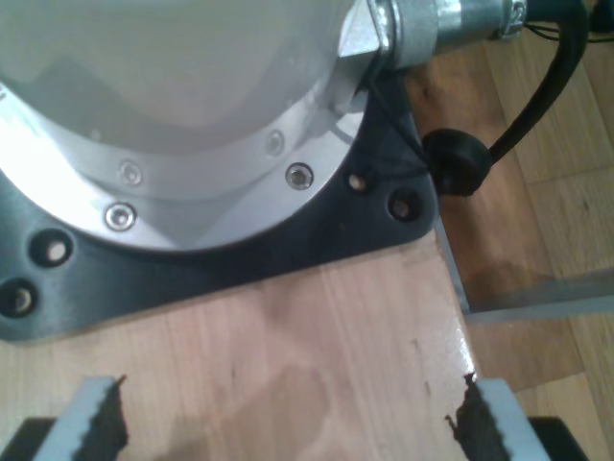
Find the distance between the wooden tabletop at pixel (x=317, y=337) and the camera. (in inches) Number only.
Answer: 7.7
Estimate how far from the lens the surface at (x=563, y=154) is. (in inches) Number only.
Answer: 47.2
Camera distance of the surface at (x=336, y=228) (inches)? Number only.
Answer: 7.9
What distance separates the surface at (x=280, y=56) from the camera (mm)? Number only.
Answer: 118
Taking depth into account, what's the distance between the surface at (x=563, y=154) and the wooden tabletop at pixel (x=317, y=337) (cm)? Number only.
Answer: 114.6
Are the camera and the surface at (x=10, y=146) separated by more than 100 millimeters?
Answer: Yes.
